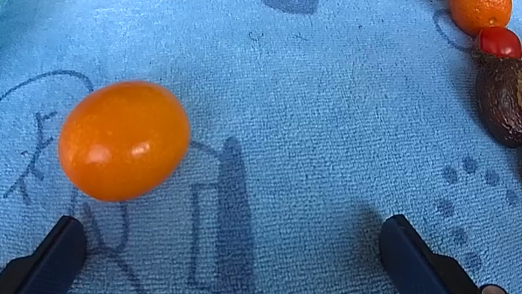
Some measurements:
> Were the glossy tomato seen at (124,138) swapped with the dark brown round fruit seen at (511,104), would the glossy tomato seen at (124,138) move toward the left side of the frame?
no
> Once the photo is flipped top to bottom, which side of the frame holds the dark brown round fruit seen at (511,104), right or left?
right
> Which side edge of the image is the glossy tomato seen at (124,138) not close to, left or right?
right
